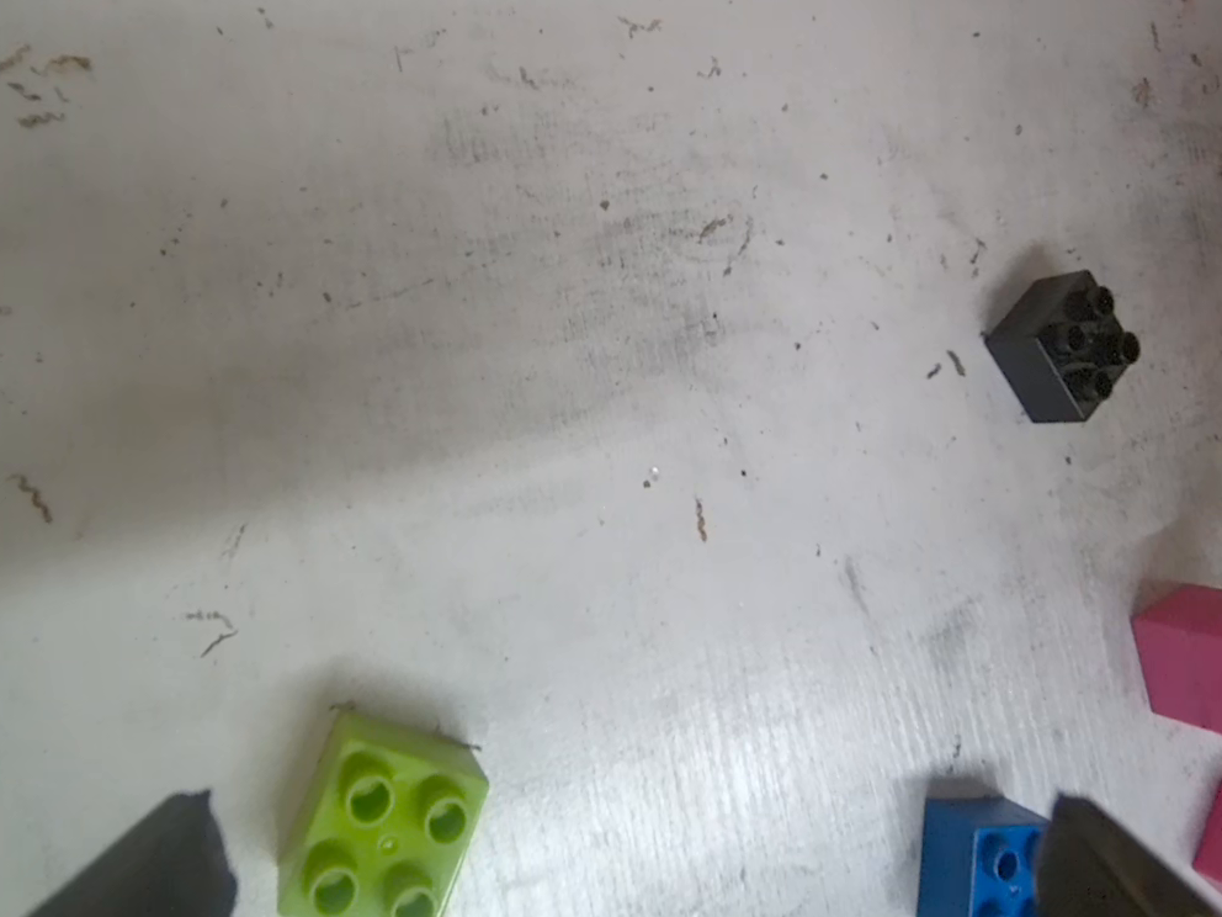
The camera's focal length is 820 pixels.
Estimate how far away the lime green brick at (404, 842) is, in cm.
16.1
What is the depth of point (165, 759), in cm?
16.6
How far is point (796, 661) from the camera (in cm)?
22.3
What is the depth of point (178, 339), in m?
0.172
